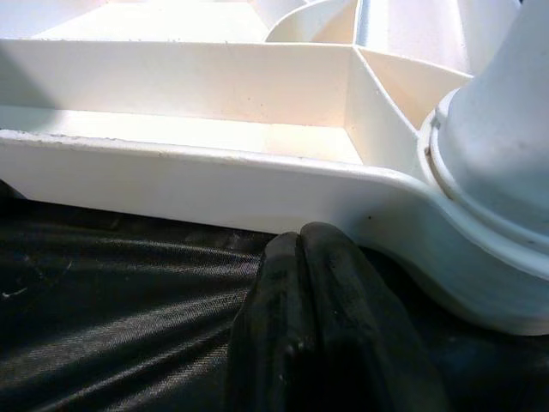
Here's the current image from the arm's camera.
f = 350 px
distance camera to the surface at (111, 320) (mm) ... 110
additional distance the surface at (73, 146) beyond the surface at (484, 99) (mm) ... 27
depth of the surface at (370, 282) (mm) ... 65
closer: the surface at (411, 222) or the surface at (245, 137) ... surface at (411, 222)
depth reading for the surface at (292, 296) (mm) ... 64
